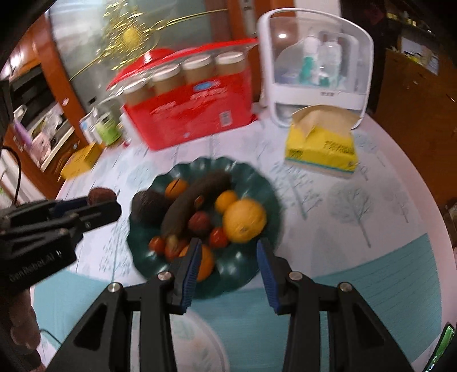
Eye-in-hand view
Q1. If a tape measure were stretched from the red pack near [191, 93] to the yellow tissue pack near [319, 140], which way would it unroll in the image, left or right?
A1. Right

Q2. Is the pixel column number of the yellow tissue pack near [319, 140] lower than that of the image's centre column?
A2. No

